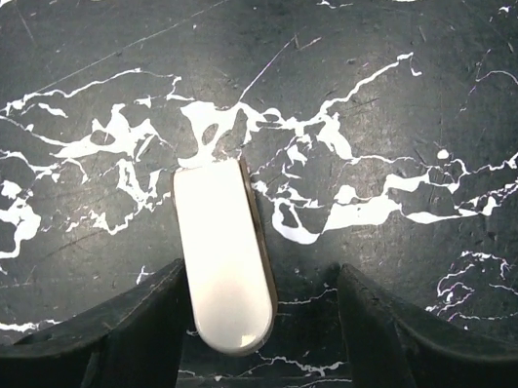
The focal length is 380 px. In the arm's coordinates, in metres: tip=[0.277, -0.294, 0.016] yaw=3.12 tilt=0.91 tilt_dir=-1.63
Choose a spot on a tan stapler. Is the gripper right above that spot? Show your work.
Tan stapler: pixel (228, 266)
Spot straight below the gripper: (263, 273)
Gap right in the picture ≈ -0.011 m
Gap up in the picture ≈ 0.005 m
Picture right, in the arm's axes = (cos(yaw), sin(yaw)) = (cos(3.12), sin(3.12)) = (-1.000, 0.022)
Picture up, in the arm's axes = (-sin(yaw), cos(yaw)) = (-0.022, -1.000)
Move = gap right · picture right + gap up · picture up = -0.011 · (-1.000, 0.022) + 0.005 · (-0.022, -1.000) = (0.011, -0.005) m
New position = tip + move = (0.277, -0.294) + (0.011, -0.005) = (0.288, -0.299) m
Length of the move = √(0.011² + (-0.005)²) = 0.012 m
Lined up (within 0.02 m)? 0.012 < 0.02, so yes
